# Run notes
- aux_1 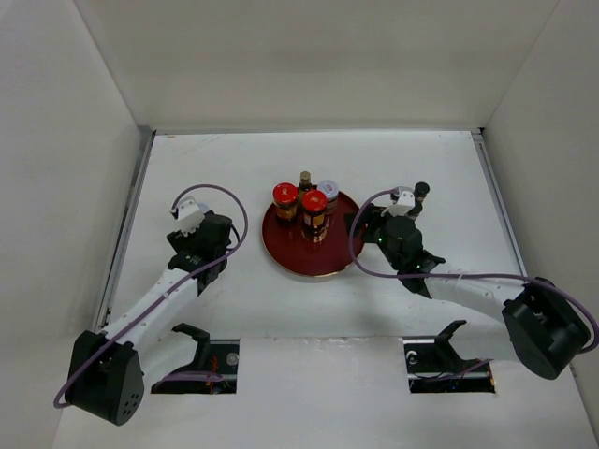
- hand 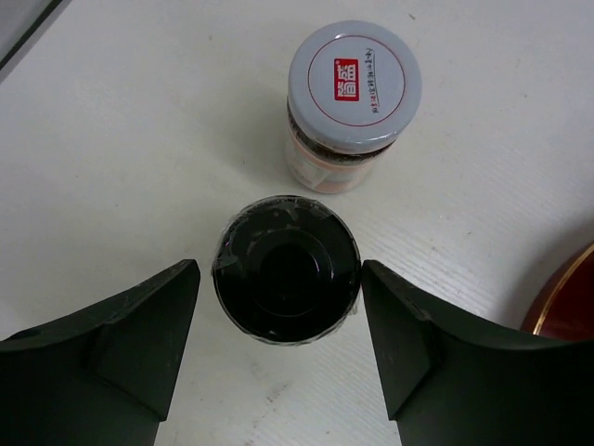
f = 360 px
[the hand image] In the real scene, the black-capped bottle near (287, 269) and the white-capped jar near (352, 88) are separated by 0.09 m, point to point.
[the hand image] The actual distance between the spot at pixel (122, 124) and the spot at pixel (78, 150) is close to 0.04 m.
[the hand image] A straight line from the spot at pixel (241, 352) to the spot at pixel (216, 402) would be 0.03 m long.
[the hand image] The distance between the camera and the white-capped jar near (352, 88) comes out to 0.16 m.
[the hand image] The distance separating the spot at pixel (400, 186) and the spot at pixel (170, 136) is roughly 0.17 m.
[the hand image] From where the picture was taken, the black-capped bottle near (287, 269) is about 0.13 m away.
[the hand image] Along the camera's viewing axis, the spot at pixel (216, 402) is 0.23 m out.
